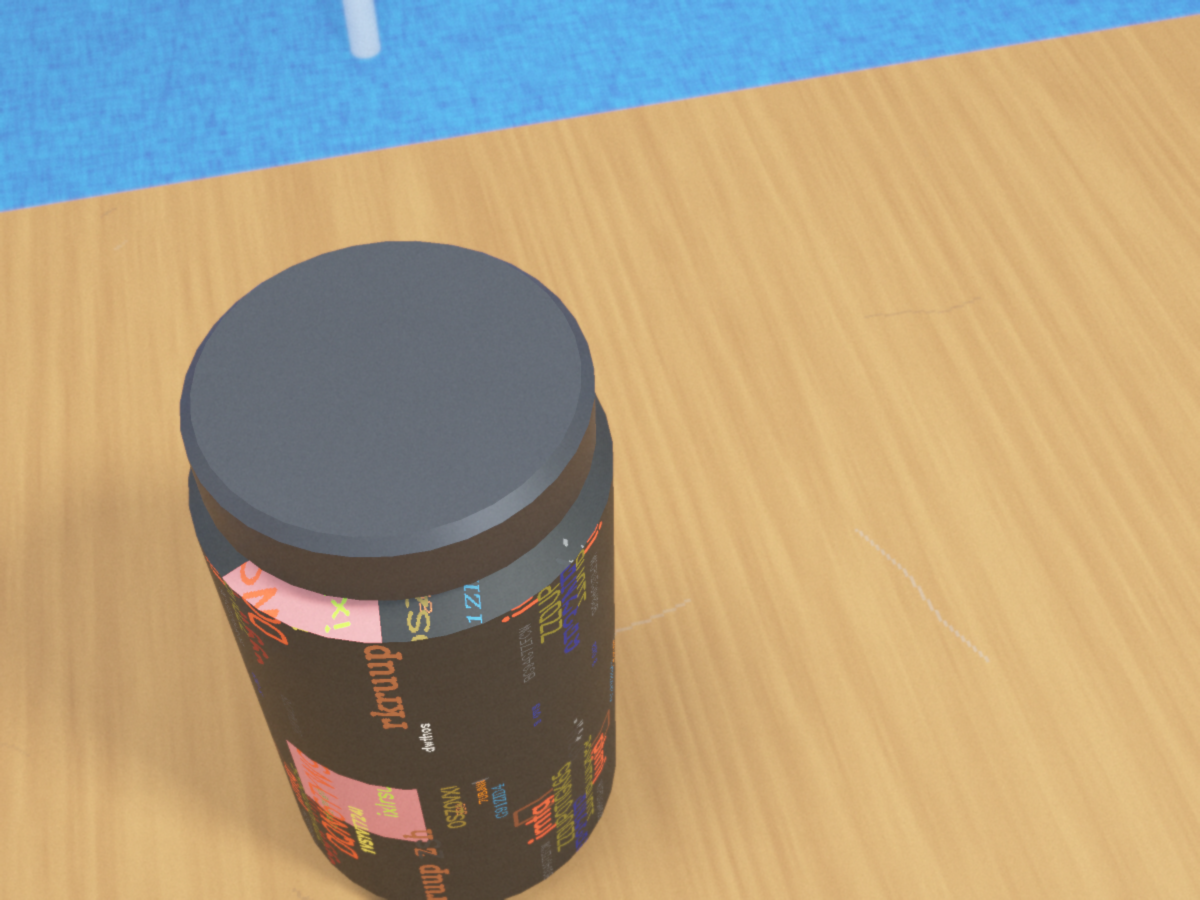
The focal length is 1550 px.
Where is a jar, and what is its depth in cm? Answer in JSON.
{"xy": [416, 559], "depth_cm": 21.4}
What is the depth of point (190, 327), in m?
0.409
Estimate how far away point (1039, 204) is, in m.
0.434
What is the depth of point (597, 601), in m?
0.253
